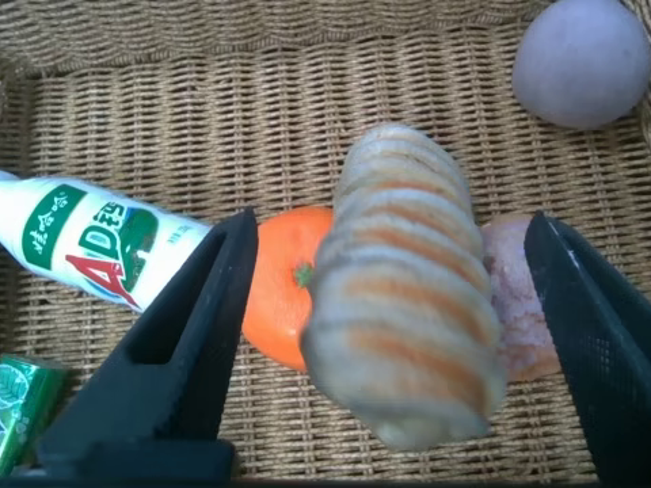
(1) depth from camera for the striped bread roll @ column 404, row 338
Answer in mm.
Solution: 131 mm or so.
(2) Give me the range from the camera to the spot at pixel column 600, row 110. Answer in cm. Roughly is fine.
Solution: 21 cm or so.
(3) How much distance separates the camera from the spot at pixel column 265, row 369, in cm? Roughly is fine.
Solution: Maybe 23 cm.
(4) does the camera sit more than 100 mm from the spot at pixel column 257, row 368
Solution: Yes
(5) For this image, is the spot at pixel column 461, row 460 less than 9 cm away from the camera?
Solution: No
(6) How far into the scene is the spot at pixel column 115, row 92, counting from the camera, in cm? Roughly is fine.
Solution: Its depth is about 29 cm.
